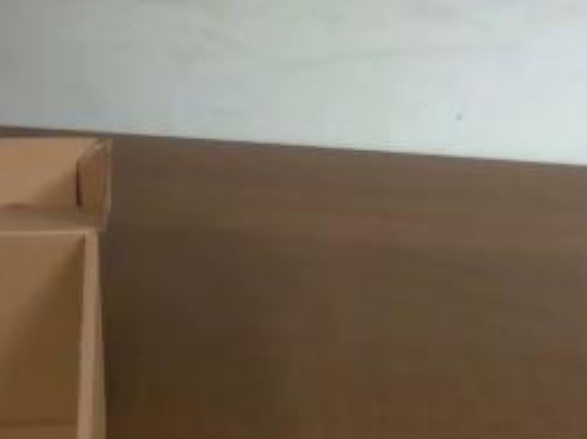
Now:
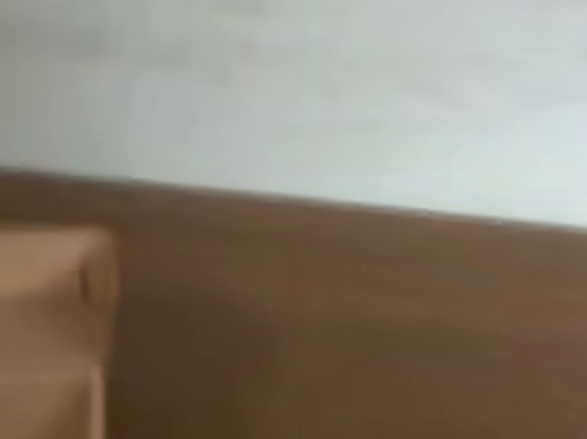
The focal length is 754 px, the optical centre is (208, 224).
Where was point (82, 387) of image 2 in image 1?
[76, 250]
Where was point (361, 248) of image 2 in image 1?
[372, 187]
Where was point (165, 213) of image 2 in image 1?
[163, 161]
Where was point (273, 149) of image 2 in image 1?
[275, 92]
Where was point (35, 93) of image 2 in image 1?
[27, 42]
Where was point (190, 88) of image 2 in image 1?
[187, 29]
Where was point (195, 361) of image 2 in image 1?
[200, 282]
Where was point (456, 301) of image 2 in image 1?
[476, 229]
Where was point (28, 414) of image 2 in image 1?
[16, 280]
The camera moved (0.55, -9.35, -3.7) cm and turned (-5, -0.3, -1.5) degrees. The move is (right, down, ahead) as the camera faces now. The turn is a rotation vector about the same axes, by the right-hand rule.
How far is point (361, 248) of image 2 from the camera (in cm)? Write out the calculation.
Same point in image 1: (372, 187)
Lens distortion: small
With the camera's turn undone = (372, 187) rotated by (5, 0.3, 1.5) degrees = (379, 125)
Parallax in y = 125 − 248 = -123 px
Pixels from centre = 125 − 224 = -99 px
Depth = (focal length × move down − pixels from centre × move ahead) ÷ parallax = (754 × (-9.35) − (-99) × (-3.7)) ÷ (-123) = (-7049.9 − 366.3) ÷ (-123) = -7416.2 ÷ (-123) = 60.3 cm
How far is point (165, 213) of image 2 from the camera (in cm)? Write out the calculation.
Same point in image 1: (163, 161)
Lens distortion: small
With the camera's turn undone = (163, 161) rotated by (5, 0.3, 1.5) degrees = (169, 93)
Parallax in y = 93 − 213 = -120 px
Pixels from centre = 93 − 224 = -131 px
Depth = (focal length × move down − pixels from centre × move ahead) ÷ parallax = (754 × (-9.35) − (-131) × (-3.7)) ÷ (-120) = (-7049.9 − 484.7) ÷ (-120) = -7534.6 ÷ (-120) = 62.8 cm
